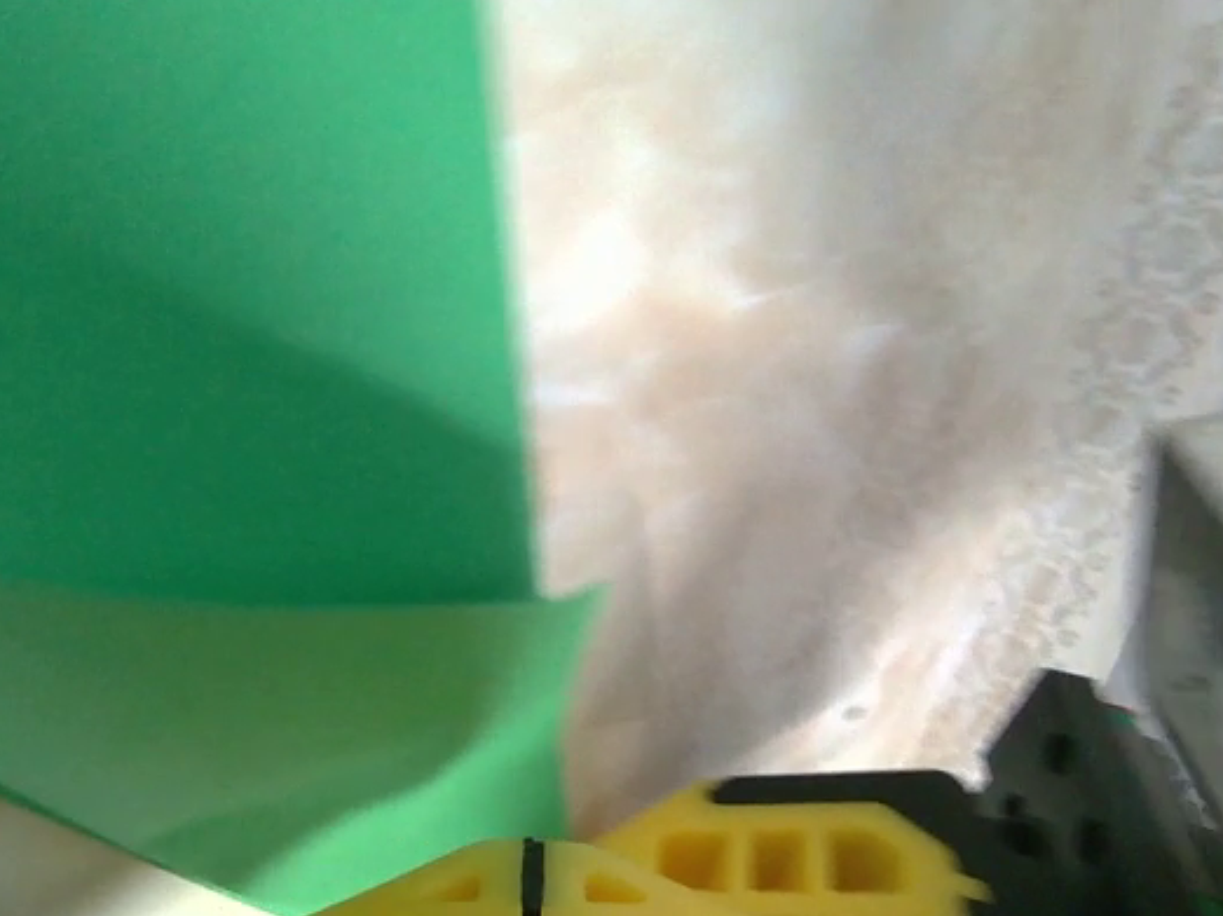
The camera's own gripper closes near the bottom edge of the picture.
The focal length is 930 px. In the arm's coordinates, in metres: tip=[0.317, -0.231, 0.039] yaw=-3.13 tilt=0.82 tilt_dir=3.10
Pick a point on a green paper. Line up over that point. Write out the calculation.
Green paper: at (289, 757)
Where the gripper would land: (381, 776)
Offset right in the picture ≈ -0.011 m
Offset up in the picture ≈ 0.010 m
Picture right, in the arm's axes = (cos(yaw), sin(yaw)) = (cos(-3.13), sin(-3.13)) = (-1.000, -0.012)
Picture up, in the arm's axes = (-sin(yaw), cos(yaw)) = (0.012, -1.000)
Move = offset right × picture right + offset up × picture up = -0.011 × (-1.000, -0.012) + 0.010 × (0.012, -1.000) = (0.011, -0.010) m
Goal = tip + move = (0.317, -0.231) + (0.011, -0.010) = (0.328, -0.241) m
Length of the move = √(0.011² + (-0.010)²) = 0.015 m
Already lined up (within 0.02 m)? 0.015 < 0.02, so yes
